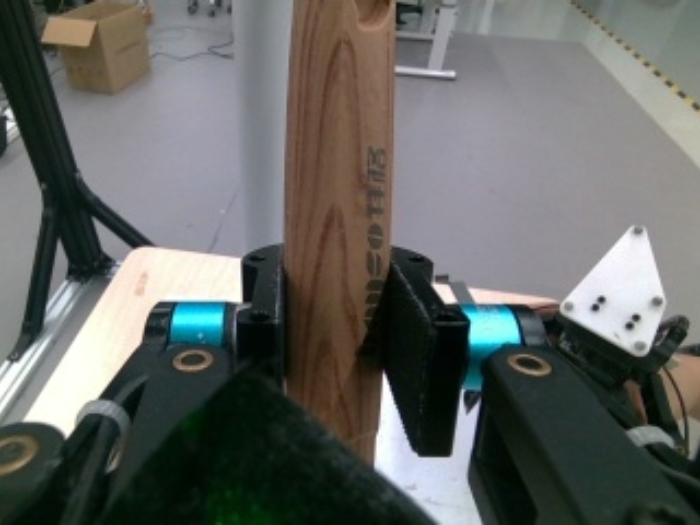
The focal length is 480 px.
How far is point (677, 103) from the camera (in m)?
2.60
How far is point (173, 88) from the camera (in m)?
2.56
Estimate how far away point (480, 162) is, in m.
2.05
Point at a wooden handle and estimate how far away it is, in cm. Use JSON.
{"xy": [342, 49], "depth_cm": 8.7}
